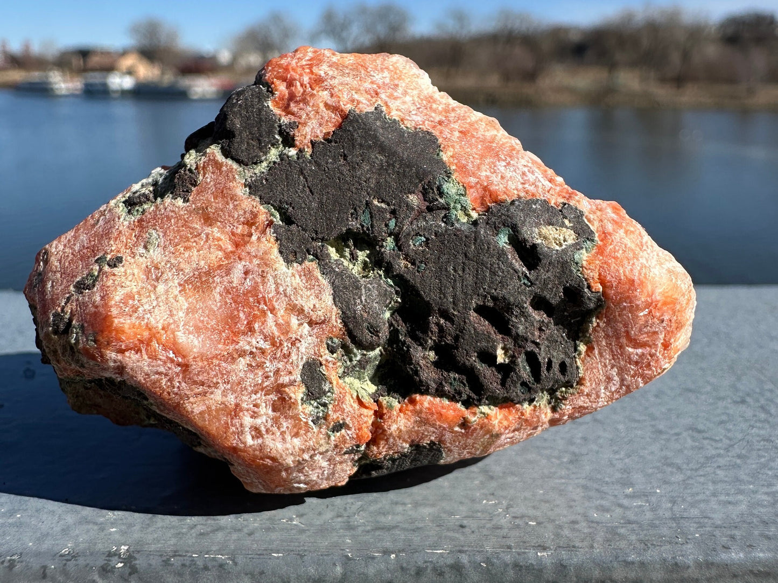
What is the length of the mineral specimen at its widest or tallest, whichever is longer in cm?
=> 8.2 cm
Estimate depth: the mineral specimen. Give it in cm.
=> 11.4 cm
